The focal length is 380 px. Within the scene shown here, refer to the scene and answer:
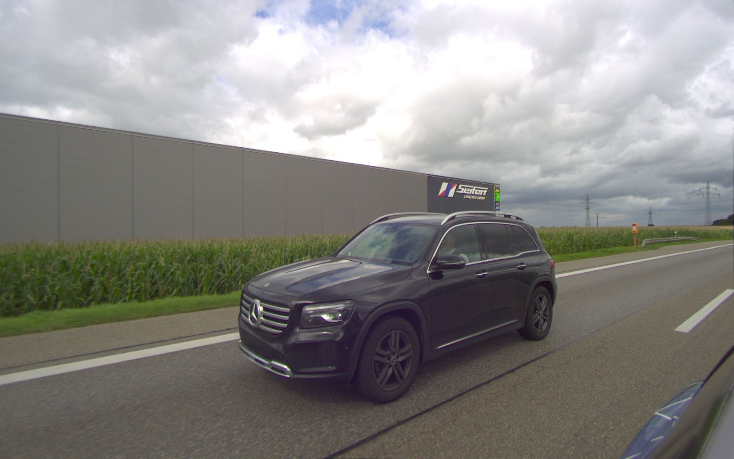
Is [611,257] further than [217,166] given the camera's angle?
No

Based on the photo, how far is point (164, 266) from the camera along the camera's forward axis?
11331mm

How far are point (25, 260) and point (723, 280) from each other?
1901cm

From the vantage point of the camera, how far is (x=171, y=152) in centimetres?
5181

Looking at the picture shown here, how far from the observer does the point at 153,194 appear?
1980 inches

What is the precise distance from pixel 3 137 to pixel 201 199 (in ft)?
70.1

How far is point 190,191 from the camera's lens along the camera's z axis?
5336 centimetres

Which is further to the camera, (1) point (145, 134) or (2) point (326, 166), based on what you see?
(2) point (326, 166)

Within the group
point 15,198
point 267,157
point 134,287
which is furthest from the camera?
point 267,157

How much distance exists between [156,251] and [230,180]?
46722 mm

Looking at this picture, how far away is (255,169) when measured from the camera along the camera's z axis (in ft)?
196

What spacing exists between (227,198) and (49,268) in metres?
47.1

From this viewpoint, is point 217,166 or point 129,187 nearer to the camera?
point 129,187

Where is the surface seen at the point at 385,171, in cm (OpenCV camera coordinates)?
(472, -1064, 7813)

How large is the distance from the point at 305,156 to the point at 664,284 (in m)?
60.1

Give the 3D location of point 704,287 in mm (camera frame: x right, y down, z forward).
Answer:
(8501, 1490, 9421)

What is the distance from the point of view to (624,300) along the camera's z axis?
7.76 m

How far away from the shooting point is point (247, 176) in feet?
193

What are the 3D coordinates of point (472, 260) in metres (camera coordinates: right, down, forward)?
(1.19, 0.36, 4.10)

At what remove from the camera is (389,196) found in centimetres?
7895

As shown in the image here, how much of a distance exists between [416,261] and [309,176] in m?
61.7

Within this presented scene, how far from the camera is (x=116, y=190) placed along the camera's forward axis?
156ft

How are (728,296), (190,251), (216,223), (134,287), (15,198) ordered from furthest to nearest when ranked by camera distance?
1. (216,223)
2. (15,198)
3. (190,251)
4. (134,287)
5. (728,296)
